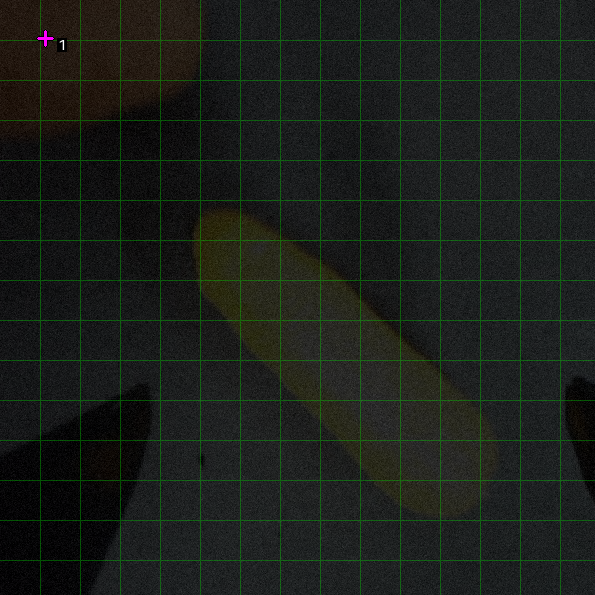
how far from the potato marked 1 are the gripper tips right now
roughly 0.127 metres
